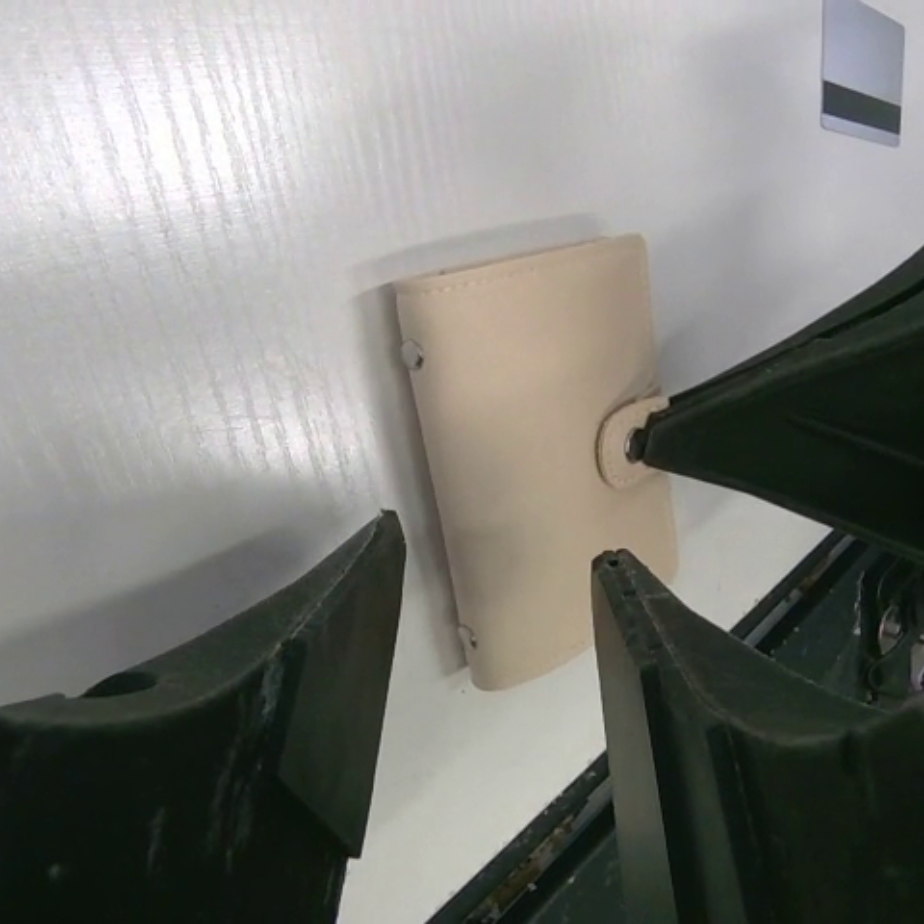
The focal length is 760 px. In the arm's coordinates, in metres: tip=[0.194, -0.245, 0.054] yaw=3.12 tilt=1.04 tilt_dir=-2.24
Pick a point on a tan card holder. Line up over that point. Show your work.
Tan card holder: at (534, 345)
Where the gripper would land: (382, 536)
Gap right in the picture ≈ 0.027 m
Gap up in the picture ≈ 0.045 m
Picture right, in the arm's axes = (cos(yaw), sin(yaw)) = (cos(3.12), sin(3.12)) = (-1.000, 0.022)
Picture up, in the arm's axes = (-sin(yaw), cos(yaw)) = (-0.022, -1.000)
Move = gap right × picture right + gap up × picture up = 0.027 × (-1.000, 0.022) + 0.045 × (-0.022, -1.000) = (-0.028, -0.044) m
Goal = tip + move = (0.194, -0.245) + (-0.028, -0.044) = (0.166, -0.289) m
Length of the move = √((-0.028)² + (-0.044)²) = 0.052 m
Lined up before moving (within 0.02 m)? 0.052 ≥ 0.02, so no
